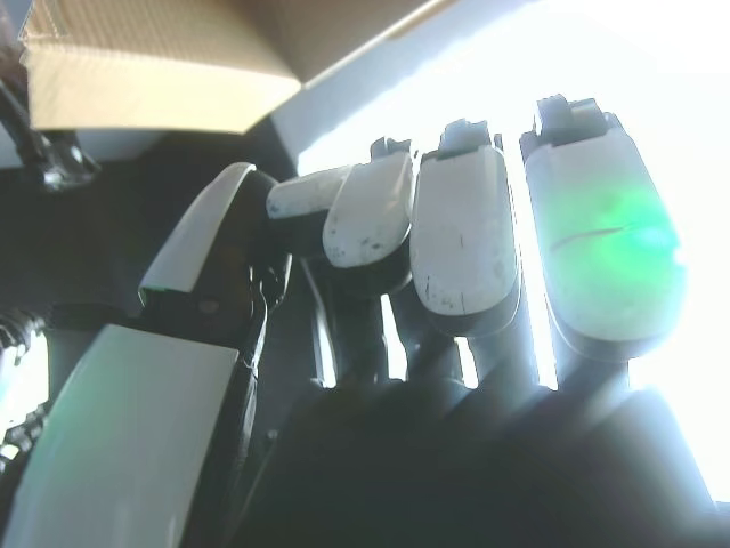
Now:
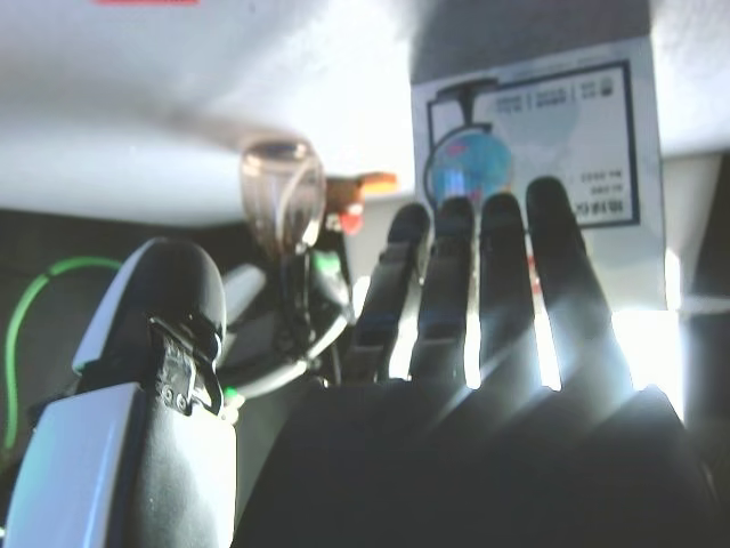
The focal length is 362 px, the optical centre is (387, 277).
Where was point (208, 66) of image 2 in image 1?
out of view
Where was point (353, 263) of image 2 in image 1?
[292, 139]
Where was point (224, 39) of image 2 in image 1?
out of view
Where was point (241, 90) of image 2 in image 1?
out of view
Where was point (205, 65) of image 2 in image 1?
out of view
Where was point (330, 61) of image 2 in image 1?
out of view
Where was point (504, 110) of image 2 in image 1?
out of view
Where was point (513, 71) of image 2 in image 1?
out of view
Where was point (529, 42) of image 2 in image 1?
out of view
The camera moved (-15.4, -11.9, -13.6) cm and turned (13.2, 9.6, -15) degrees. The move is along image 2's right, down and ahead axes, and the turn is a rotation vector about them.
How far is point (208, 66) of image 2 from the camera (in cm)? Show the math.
Same point in image 1: out of view, so can't triangulate
Depth ≈ 22.1 cm
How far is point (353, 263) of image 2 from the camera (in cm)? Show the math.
Same point in image 1: (292, 139)
Lens distortion: small
Without the rotation = (292, 139) rotated by (-13.2, -9.6, 15) degrees = (262, 196)
Parallax in x = 262 − 353 = -91 px
Pixels from centre = 262 − 387 = -125 px
Depth = (focal length × move right − pixels from centre × move ahead) / parallax = (362 × (-15.4) − (-125) × (-13.6)) / (-91) = (-5574.8 − 1700) / (-91) = -7274.8 / (-91) = 79.9 cm
